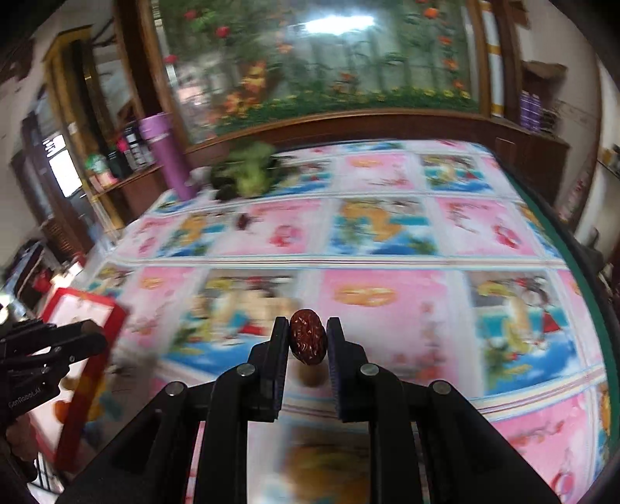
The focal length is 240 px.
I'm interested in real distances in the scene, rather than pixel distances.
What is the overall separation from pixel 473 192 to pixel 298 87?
44.00 inches

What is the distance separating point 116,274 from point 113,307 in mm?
149

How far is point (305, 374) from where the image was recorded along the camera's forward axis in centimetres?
16.7

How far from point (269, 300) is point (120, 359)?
200 millimetres

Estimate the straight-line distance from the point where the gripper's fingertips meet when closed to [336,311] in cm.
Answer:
7.9

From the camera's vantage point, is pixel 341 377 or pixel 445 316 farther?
pixel 445 316

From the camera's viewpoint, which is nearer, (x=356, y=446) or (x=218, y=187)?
(x=356, y=446)

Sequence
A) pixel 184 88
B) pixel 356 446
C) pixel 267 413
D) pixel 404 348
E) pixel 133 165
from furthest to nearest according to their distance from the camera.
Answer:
1. pixel 133 165
2. pixel 184 88
3. pixel 404 348
4. pixel 356 446
5. pixel 267 413

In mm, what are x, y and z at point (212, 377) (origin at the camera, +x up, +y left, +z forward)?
(-98, 81, 176)

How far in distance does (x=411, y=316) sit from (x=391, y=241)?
99 mm

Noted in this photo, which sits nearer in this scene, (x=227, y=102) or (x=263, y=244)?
(x=263, y=244)

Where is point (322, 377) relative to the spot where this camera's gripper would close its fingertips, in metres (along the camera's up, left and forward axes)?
(-0.049, -0.010, 0.034)

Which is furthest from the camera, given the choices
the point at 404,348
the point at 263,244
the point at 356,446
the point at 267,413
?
the point at 263,244

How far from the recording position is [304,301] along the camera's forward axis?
21.9 cm

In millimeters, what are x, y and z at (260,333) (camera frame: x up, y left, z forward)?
(-63, 41, 203)

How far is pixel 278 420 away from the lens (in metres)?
0.14

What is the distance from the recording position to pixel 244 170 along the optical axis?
0.37 metres

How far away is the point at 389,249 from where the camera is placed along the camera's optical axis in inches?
9.67

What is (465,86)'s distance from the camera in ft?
2.55

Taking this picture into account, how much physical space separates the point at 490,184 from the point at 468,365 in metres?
0.33

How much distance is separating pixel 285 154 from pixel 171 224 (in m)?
0.30

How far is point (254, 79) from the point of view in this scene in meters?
0.94

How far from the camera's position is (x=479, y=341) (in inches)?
5.88

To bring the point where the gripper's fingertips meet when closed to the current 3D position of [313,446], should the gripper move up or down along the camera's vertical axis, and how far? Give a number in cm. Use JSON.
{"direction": "down", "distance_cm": 8.7}

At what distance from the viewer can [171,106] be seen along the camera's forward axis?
1.04m

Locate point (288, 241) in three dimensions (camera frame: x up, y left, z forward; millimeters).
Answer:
(25, 23, 290)

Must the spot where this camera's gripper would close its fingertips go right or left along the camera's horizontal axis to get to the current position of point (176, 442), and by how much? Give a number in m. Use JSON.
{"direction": "left", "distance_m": 0.037}
